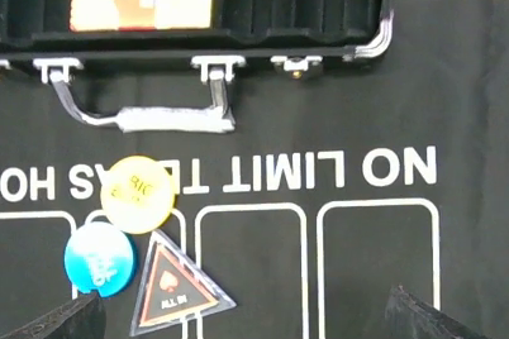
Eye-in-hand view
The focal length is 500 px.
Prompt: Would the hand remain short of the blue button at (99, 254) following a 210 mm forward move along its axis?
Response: nope

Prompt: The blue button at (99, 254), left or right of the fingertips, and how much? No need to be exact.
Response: left 103 mm

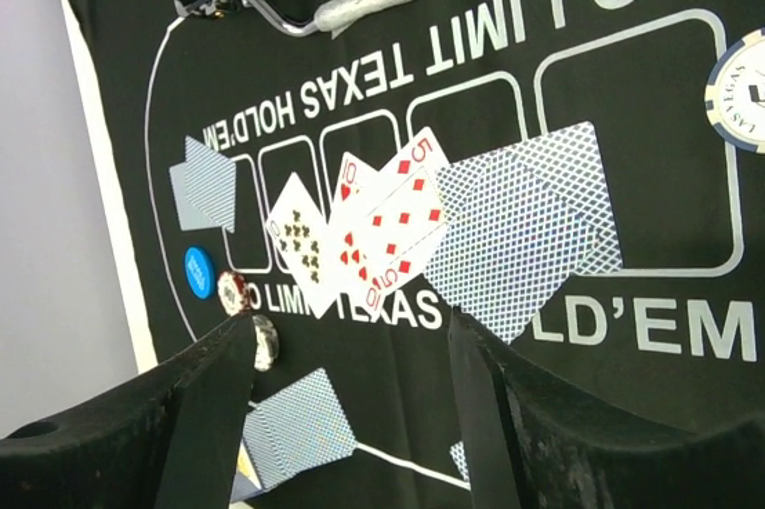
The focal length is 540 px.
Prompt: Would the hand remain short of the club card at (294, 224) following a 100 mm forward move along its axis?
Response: yep

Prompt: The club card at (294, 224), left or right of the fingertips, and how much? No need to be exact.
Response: left 49 mm

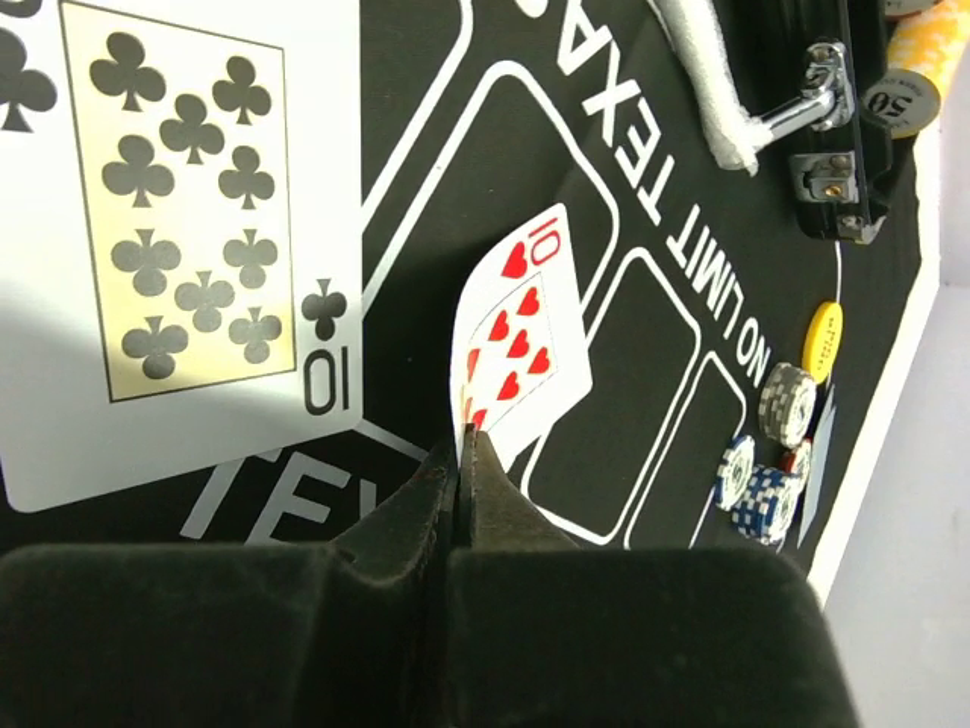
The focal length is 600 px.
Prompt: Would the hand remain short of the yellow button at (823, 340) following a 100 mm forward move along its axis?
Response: yep

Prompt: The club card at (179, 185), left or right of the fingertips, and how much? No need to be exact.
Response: left 44 mm

